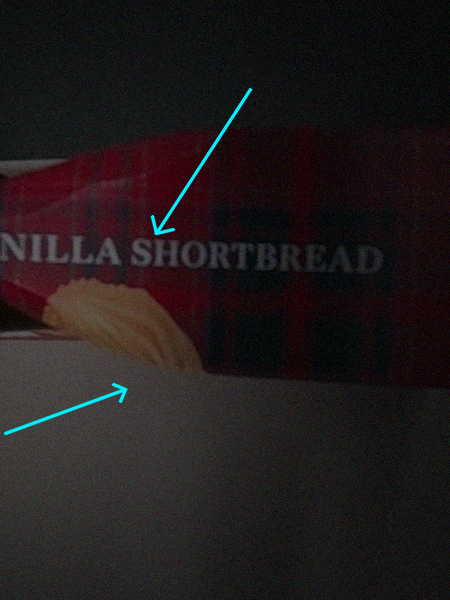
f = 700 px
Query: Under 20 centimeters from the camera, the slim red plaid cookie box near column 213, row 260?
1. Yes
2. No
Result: 1. Yes
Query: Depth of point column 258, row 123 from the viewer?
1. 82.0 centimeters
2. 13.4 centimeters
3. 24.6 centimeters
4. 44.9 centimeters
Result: 3. 24.6 centimeters
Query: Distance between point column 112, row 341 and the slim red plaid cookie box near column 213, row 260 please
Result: 2.2 centimeters
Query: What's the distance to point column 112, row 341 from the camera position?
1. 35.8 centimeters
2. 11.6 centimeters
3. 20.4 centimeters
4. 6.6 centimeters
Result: 2. 11.6 centimeters
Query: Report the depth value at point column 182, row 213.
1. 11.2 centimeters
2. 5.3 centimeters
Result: 1. 11.2 centimeters
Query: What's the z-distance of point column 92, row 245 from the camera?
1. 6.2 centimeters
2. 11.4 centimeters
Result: 2. 11.4 centimeters
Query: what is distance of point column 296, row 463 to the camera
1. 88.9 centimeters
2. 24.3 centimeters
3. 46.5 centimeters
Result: 2. 24.3 centimeters
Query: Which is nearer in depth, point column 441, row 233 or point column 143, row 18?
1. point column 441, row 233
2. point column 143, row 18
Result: 1. point column 441, row 233
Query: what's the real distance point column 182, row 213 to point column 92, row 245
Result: 1.6 centimeters
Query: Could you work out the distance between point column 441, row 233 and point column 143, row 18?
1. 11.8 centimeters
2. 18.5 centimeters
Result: 2. 18.5 centimeters
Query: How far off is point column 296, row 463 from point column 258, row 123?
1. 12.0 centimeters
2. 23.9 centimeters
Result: 1. 12.0 centimeters
